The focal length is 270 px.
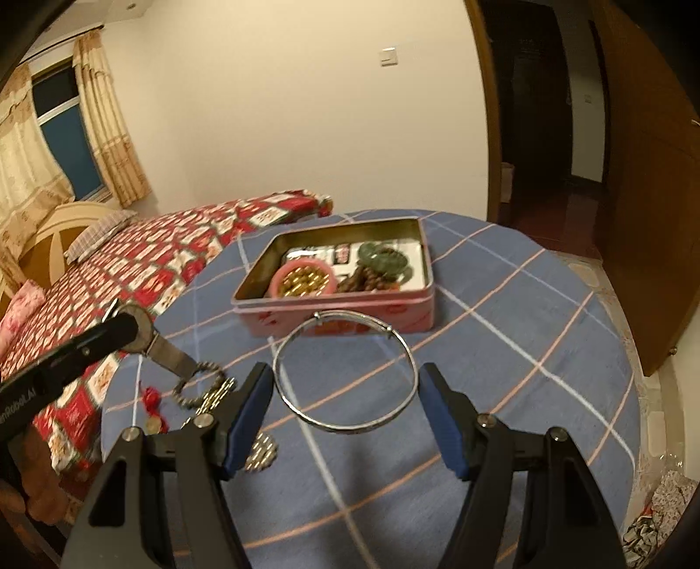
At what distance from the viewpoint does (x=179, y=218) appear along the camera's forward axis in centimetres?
86.1

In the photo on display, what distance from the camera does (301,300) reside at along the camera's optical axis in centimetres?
23.5

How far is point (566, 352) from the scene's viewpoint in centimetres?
16.6

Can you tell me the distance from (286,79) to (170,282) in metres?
1.40

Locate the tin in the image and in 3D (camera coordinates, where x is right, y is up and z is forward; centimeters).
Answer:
(332, 317), at (-0.5, -1.0, 14.2)

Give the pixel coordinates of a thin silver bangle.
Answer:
(345,372)

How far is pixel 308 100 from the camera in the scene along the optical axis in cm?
118.0

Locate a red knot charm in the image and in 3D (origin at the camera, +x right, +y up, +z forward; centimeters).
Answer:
(151, 401), at (-20.1, -10.8, 21.5)

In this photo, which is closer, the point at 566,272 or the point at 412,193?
the point at 566,272

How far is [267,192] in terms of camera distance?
5.694ft

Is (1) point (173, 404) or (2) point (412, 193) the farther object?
(2) point (412, 193)

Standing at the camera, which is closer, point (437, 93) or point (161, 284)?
point (161, 284)

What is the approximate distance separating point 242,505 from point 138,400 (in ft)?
0.59

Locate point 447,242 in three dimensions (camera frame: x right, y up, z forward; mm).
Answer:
(140, 75, 330)

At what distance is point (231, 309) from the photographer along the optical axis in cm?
32.4

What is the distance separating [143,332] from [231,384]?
11.8 centimetres

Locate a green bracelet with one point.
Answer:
[387, 258]

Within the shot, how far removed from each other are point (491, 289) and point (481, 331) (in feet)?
0.20

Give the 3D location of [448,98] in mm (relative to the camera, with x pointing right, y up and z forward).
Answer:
(498, 938, 920)

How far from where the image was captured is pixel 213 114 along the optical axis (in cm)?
141.5

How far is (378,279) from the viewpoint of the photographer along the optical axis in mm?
281
